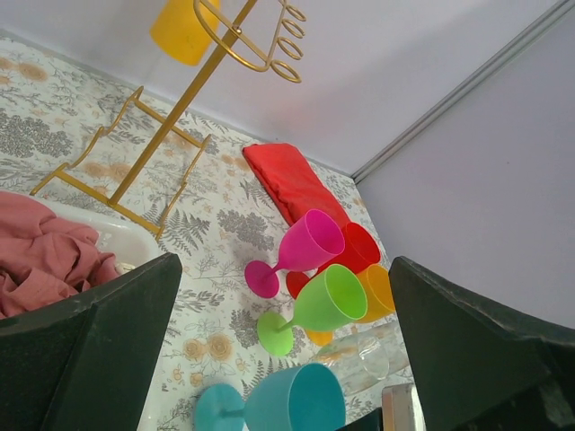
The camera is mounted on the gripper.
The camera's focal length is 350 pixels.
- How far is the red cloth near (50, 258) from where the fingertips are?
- 0.270 meters
